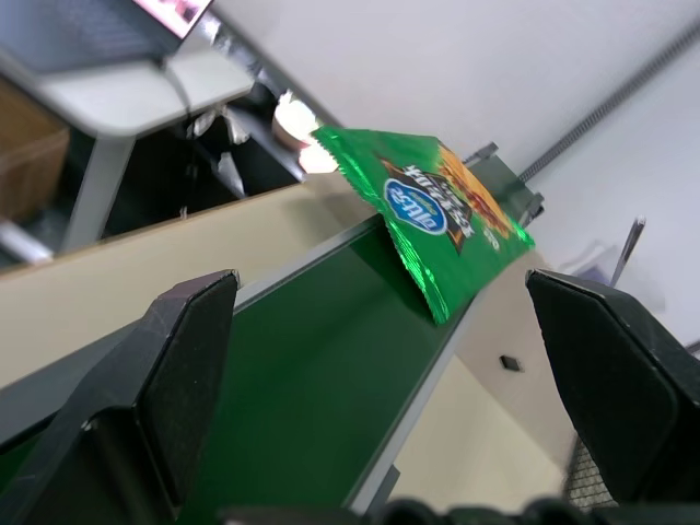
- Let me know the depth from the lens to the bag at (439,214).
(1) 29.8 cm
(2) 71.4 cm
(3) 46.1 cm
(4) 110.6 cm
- 1
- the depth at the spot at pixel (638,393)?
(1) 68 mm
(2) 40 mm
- 1
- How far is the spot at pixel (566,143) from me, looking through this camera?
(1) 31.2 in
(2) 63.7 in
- 1
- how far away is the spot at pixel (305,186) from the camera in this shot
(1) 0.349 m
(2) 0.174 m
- 1
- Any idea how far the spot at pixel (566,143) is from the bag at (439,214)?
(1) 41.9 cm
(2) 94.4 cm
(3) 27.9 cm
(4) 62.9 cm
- 4
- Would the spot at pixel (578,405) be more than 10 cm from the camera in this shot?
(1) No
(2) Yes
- 1
